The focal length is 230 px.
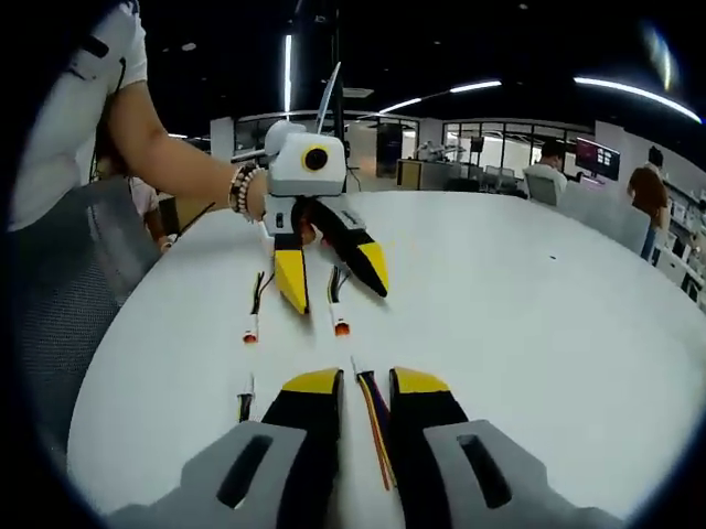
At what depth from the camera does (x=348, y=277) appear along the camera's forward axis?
0.227 meters

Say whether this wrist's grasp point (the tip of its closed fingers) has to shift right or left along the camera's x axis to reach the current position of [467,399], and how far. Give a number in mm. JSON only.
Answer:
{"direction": "right", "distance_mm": 48}

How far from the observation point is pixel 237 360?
0.129m

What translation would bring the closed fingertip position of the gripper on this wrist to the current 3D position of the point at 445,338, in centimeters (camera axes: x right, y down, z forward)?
(4.8, -0.6, 2.4)

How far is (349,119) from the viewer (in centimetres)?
521.4

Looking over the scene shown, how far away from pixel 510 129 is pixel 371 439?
682.3cm

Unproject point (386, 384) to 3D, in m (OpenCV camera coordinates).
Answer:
(0.015, 0.066, 0.121)

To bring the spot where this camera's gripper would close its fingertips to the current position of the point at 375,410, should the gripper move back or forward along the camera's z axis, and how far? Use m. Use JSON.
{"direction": "back", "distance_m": 0.024}

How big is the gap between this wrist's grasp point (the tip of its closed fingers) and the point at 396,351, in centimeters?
2.0

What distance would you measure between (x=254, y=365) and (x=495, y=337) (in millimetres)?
170

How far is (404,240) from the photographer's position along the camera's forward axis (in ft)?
1.029

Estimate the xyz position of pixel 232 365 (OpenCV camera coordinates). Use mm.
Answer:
(-84, 63, 126)

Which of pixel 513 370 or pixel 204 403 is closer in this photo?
pixel 204 403

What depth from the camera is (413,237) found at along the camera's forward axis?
1.073ft

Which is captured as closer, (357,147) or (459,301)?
(459,301)

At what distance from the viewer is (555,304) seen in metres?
0.176

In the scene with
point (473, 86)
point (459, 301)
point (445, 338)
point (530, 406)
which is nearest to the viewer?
point (530, 406)

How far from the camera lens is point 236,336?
0.149 m

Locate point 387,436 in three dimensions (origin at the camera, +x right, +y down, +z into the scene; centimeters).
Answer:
(1.3, 8.0, 8.9)

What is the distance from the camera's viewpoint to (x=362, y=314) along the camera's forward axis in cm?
17.7

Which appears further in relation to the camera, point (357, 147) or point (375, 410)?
point (357, 147)

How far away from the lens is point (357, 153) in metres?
5.304

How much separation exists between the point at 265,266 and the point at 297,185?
0.098 meters

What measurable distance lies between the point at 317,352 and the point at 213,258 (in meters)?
0.220

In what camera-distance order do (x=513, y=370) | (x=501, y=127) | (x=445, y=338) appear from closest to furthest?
1. (x=513, y=370)
2. (x=445, y=338)
3. (x=501, y=127)

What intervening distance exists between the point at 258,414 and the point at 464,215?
0.497 m

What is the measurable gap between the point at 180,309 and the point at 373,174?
19.460 ft
